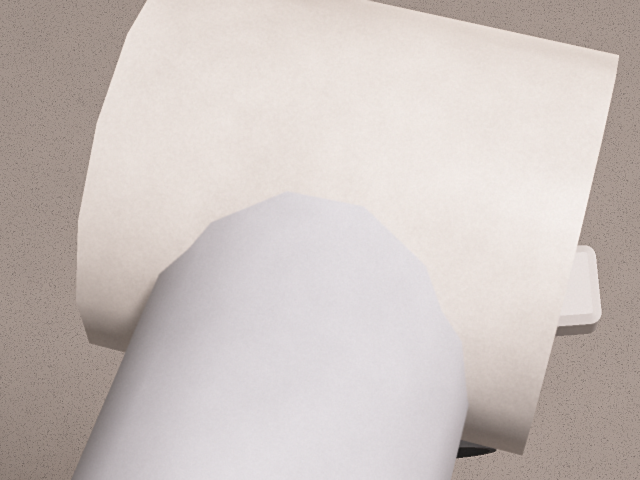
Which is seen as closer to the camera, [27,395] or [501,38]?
[501,38]

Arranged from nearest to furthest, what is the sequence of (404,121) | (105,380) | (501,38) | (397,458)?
(397,458) < (404,121) < (501,38) < (105,380)

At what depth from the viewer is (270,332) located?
0.329 metres

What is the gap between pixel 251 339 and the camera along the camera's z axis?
0.327 m

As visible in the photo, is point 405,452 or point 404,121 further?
point 404,121

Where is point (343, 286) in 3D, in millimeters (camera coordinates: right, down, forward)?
(5, 11, 338)

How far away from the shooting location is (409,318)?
1.121ft

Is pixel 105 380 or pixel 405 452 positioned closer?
pixel 405 452

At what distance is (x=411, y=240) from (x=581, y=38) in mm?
1513

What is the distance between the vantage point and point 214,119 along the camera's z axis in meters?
0.360

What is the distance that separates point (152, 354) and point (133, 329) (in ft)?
0.162

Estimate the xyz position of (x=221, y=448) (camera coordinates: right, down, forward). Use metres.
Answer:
(-0.020, 0.043, 0.309)

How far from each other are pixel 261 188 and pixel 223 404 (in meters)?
0.062

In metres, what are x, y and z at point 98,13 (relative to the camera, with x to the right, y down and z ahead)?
(-0.277, -0.284, 1.868)

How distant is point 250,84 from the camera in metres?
0.362

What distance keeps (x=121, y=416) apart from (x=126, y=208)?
0.190 feet

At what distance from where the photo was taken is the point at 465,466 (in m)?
1.658

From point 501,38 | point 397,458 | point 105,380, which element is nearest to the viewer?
point 397,458

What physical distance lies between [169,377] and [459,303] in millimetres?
72

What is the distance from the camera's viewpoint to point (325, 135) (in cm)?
35.7

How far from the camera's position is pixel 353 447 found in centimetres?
31.7

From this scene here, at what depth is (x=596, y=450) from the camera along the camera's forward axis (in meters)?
1.654

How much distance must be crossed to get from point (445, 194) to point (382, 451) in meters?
0.065
